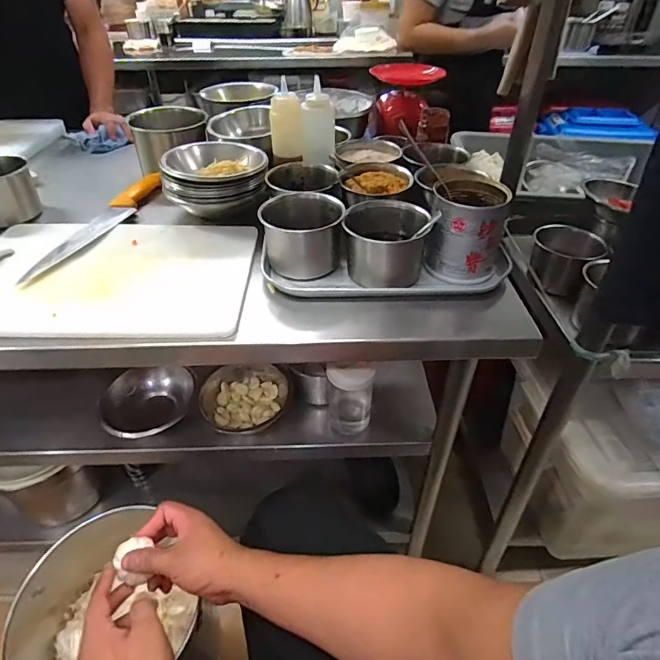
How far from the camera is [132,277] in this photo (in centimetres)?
64.0

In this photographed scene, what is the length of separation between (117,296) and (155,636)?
39.5cm

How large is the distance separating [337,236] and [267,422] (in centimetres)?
38.0

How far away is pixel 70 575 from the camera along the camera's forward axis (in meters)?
0.829

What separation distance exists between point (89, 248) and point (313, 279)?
1.147 ft

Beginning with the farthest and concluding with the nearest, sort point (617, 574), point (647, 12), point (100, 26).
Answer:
point (647, 12), point (100, 26), point (617, 574)

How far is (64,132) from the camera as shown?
3.437ft

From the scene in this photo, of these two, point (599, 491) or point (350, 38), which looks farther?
point (350, 38)

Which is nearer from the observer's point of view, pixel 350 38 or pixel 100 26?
pixel 100 26

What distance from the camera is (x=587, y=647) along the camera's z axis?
266 millimetres

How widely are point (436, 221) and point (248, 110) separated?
526mm

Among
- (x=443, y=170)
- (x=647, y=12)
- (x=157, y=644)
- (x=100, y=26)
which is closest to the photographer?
(x=157, y=644)

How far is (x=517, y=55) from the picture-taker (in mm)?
782

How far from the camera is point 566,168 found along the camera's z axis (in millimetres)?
1254

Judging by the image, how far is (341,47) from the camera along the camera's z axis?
6.046ft

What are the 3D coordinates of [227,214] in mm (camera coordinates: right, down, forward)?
(-173, -200, 734)

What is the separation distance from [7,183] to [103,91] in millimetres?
569

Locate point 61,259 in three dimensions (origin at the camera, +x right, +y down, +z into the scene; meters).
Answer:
(-0.397, -0.108, 0.650)

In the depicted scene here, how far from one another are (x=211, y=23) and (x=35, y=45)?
4.281 ft

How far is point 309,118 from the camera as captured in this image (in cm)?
72.5

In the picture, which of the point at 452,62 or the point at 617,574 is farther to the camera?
the point at 452,62

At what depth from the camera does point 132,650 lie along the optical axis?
0.461 meters

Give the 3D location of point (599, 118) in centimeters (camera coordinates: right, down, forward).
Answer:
(116.0, -92.3, 184.2)
